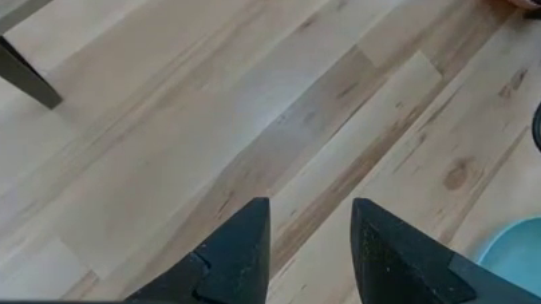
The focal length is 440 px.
Input: Which way is the blue plate at x=540, y=253 from the gripper, left or right?
Output: Right.
Input: Would a 58 cm advance of the TCP along its approach vector fall short of the blue plate at x=540, y=253?
Output: No.
